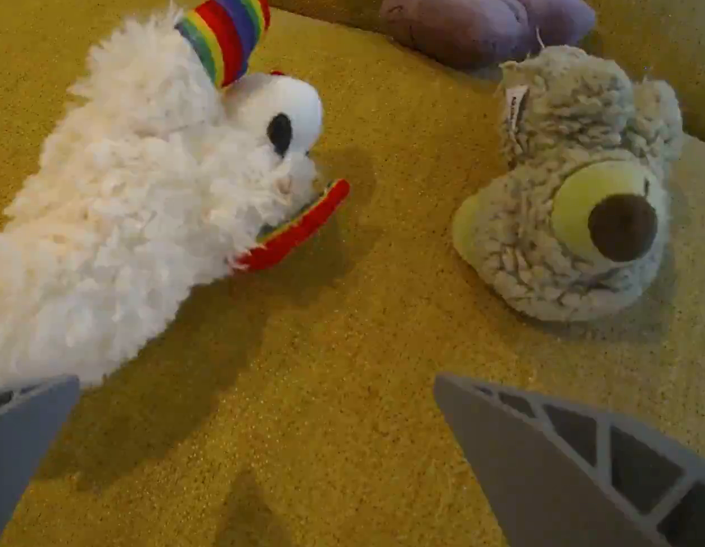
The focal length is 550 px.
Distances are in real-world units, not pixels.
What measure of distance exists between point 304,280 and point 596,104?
0.112m

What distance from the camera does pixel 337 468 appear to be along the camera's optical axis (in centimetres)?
16.7

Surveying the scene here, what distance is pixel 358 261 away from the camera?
20.2cm

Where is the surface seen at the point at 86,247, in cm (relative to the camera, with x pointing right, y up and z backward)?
(-6.8, 0.6, -13.2)

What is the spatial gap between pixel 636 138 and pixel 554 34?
5.27 inches

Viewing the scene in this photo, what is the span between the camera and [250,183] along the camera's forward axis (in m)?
0.162

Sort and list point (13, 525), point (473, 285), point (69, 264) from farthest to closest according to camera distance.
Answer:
1. point (473, 285)
2. point (13, 525)
3. point (69, 264)

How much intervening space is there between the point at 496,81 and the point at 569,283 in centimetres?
12.9

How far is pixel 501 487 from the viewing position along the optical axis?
95 millimetres

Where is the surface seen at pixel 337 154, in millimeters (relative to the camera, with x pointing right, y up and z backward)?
(-4, 49, -228)

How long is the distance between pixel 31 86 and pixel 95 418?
0.181m

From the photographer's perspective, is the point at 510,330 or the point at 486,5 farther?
the point at 486,5

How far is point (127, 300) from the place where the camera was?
0.140 metres

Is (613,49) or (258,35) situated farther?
(613,49)

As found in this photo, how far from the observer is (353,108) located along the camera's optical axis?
24.6 cm

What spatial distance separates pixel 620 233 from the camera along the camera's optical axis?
0.532 feet

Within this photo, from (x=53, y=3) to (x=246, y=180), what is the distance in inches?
9.10

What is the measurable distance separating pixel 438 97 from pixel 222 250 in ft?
0.462

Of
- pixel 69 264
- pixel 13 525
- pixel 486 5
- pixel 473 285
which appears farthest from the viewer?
pixel 486 5

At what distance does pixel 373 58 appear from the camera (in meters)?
0.271

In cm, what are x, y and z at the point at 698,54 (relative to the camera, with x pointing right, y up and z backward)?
(21.4, 12.9, -32.4)

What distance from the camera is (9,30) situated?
0.882 ft
